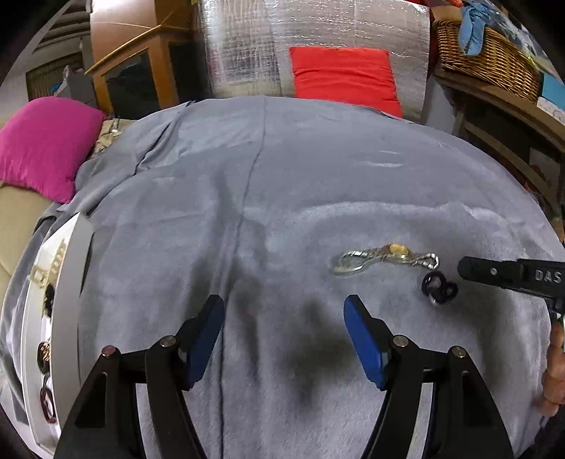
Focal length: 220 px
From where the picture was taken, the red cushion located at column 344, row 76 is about fifty-nine centimetres away.
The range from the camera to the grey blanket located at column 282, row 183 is twenty-nine centimetres.
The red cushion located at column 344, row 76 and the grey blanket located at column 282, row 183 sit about sixty-three centimetres from each other.
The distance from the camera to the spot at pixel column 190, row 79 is sixty-nine centimetres.
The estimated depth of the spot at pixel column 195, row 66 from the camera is sixty-seven centimetres.
